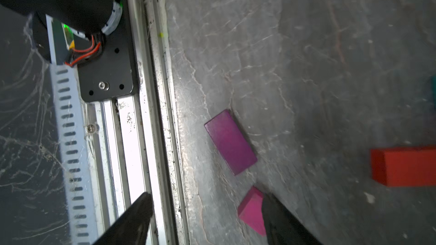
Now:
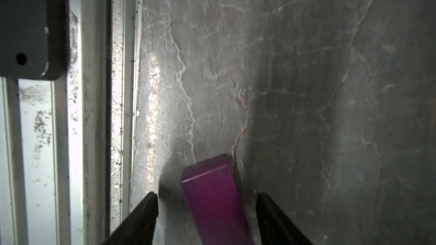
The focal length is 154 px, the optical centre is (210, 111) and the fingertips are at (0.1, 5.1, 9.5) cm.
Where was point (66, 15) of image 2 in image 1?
[136, 63]
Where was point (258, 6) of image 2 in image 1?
[224, 30]
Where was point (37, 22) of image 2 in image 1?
[127, 68]
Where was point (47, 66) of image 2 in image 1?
[132, 87]
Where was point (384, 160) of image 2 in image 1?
[321, 87]
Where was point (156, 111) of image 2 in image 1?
[185, 96]
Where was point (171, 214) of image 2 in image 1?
[204, 153]
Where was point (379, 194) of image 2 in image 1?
[326, 109]
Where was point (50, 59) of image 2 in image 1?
[133, 83]
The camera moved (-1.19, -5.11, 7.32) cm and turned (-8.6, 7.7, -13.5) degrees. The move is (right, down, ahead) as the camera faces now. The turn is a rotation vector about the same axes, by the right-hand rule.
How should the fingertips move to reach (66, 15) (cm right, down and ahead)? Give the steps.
In image 1: (136, 63)
Lens distortion: small
Without the rotation = (136, 63) rotated by (8.6, -7.7, 13.5) degrees = (121, 10)
Disparity in x = 121 - 66 = 55 px
Pixels from centre = 121 - 210 = -89 px
Depth = (focal length × move right - pixels from centre × move ahead) / disparity = (154 × (-1.19) - (-89) × 7.32) / 55 = (-183.26 - (-651.48)) / 55 = 468.22 / 55 = 8.5 cm
Right of the camera ≈ -8.0 cm
Down from the camera ≈ -4.9 cm
From the fingertips = (right, down, depth) - fingertips = (-8.0, -4.9, 8.5) - (0.1, 5.1, 9.5) = (-8.1, -10.0, -1.0) cm
Between the fingers? no
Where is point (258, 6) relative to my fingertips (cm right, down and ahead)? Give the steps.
In image 1: (224, 30)
Lens distortion: small, but non-square pixels can throw off triangulation
Depth by eye ≈ 8.7 cm
Right of the camera ≈ 2.7 cm
Down from the camera ≈ -5.5 cm
From the fingertips = (right, down, depth) - fingertips = (2.7, -5.5, 8.7) - (0.1, 5.1, 9.5) = (2.6, -10.6, -0.8) cm
Between the fingers? no
